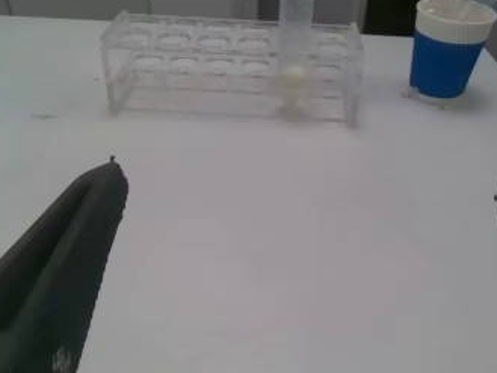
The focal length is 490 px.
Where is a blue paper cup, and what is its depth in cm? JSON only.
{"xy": [453, 20], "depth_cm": 49.8}
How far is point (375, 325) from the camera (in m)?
0.296
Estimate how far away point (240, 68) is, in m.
0.479
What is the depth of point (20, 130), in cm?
44.5
